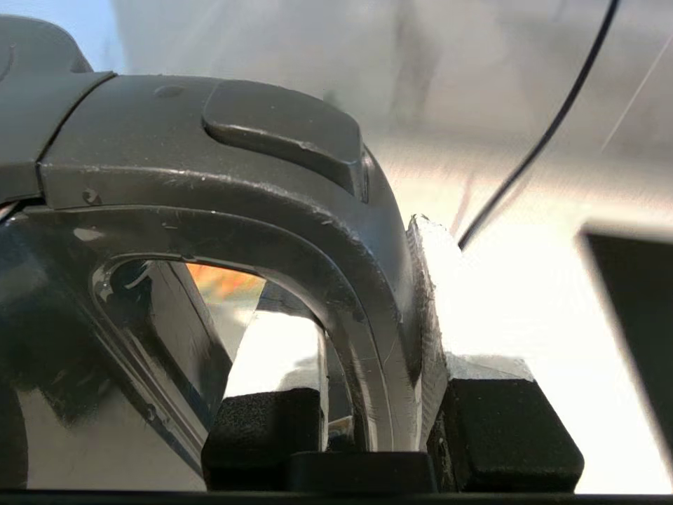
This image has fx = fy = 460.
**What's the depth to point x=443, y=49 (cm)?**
42.2 centimeters

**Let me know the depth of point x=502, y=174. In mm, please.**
491 millimeters

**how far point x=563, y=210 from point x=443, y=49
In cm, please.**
21.4 centimeters

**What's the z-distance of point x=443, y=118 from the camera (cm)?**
46.6 centimeters

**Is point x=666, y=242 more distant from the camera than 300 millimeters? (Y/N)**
Y

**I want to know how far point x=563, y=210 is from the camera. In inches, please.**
19.4 inches

